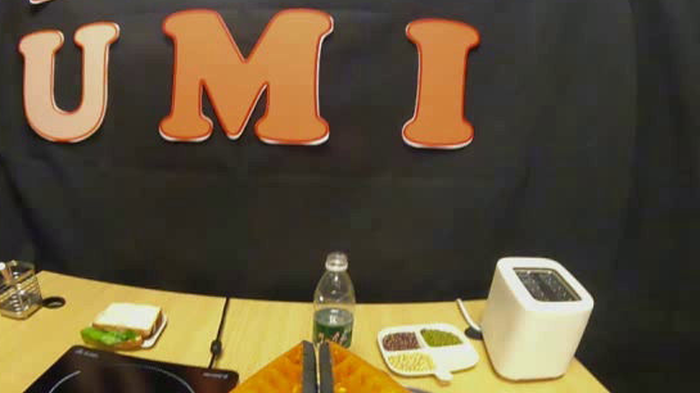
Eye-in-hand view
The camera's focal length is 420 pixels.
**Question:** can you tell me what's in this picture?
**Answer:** a wooden table with a sandwich, a clear bottle, a divided dish of beans or grains, a white toaster and a black cooktop, with big orange letters on a dark cloth behind and an orange gripper at the bottom.

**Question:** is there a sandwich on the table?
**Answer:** yes, on the left side

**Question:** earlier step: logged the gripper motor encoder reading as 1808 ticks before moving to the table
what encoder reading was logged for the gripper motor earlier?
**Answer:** the logged reading was 1808 ticks.

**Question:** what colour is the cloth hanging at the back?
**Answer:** the cloth at the back is black.

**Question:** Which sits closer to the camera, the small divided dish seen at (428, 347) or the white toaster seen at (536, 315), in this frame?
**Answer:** the white toaster

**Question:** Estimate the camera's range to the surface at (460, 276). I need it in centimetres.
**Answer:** about 92.2 centimeters

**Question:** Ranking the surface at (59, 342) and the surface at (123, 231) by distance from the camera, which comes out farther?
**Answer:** the surface at (123, 231)

